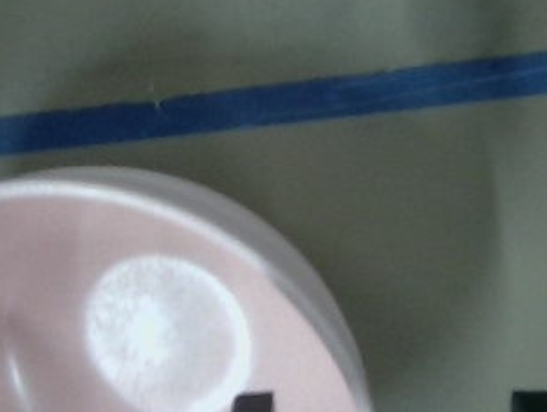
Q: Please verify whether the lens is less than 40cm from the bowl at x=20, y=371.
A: yes
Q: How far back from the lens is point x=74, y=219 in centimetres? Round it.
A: about 20cm
